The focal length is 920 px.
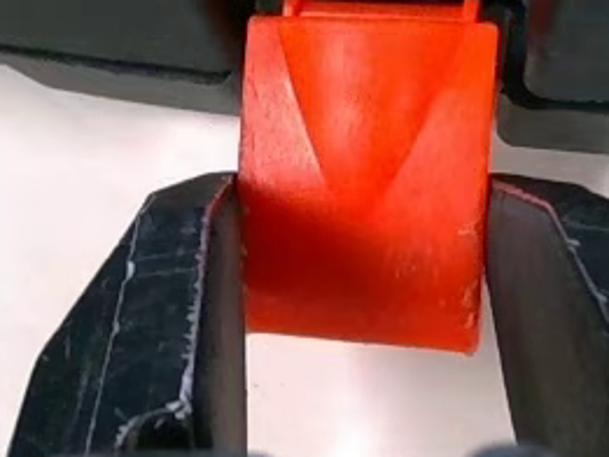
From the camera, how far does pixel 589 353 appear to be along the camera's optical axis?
75mm

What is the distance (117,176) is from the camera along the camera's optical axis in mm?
156

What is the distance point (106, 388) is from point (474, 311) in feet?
0.161

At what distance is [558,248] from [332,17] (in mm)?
36

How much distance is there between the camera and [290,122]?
0.335 feet

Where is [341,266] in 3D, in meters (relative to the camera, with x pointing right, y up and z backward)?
(0.004, -0.004, -0.103)

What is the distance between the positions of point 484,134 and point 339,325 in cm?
2.7

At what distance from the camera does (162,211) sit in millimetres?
89

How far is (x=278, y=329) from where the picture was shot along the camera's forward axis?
0.107 meters

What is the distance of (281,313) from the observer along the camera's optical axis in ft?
0.349

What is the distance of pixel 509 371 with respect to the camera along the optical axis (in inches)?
3.96

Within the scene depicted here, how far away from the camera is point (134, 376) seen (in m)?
0.067

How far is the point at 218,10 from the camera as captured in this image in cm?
10.0

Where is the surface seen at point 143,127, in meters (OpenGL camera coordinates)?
(-0.027, 0.018, -0.156)

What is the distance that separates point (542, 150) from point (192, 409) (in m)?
0.074

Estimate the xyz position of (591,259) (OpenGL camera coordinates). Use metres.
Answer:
(0.025, -0.003, -0.081)
